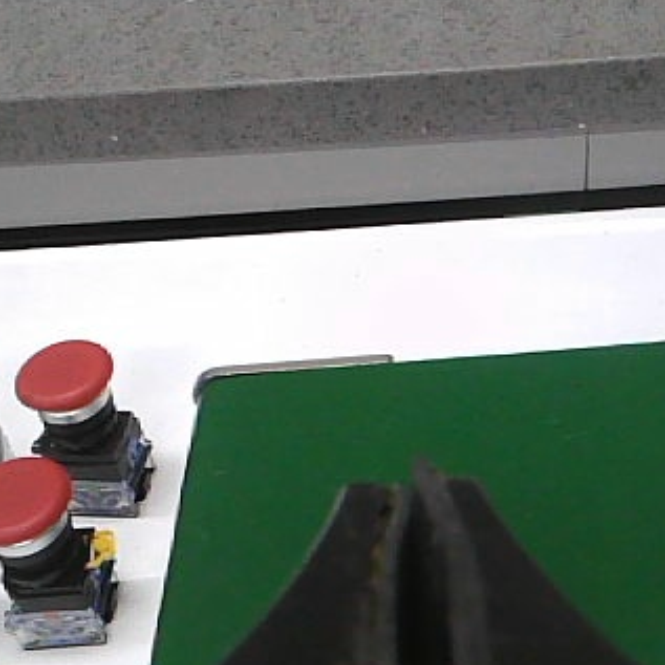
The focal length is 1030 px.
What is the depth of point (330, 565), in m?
0.087
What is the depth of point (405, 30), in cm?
56.8
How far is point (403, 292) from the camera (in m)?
0.548
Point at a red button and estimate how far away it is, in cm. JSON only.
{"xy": [59, 378], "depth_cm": 40.6}
